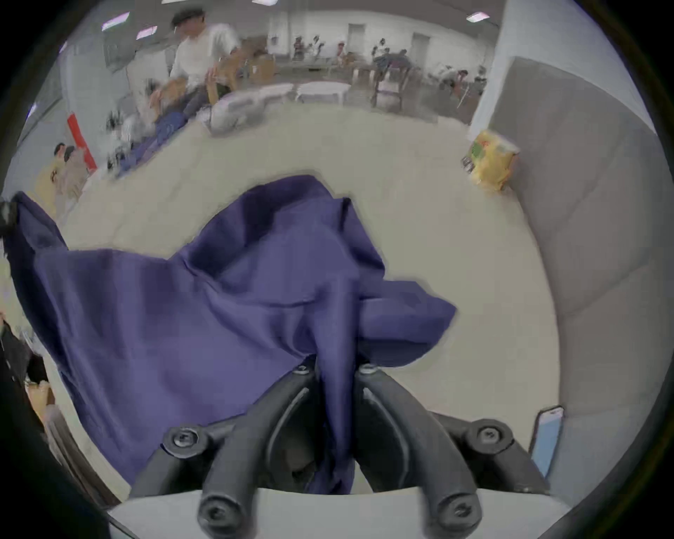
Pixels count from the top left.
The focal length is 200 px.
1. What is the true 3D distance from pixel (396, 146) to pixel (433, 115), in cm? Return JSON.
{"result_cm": 283.1}
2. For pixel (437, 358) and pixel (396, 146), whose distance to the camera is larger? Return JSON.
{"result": "pixel (396, 146)"}
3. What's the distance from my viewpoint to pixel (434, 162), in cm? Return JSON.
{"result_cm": 34.8}
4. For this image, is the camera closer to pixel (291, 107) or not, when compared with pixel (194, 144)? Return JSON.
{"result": false}
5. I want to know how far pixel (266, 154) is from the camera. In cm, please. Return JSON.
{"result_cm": 33.0}
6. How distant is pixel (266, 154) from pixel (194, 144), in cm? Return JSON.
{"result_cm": 30.4}
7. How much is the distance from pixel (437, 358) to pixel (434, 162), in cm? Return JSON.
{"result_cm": 37.4}
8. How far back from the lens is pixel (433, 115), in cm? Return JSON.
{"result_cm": 205.1}
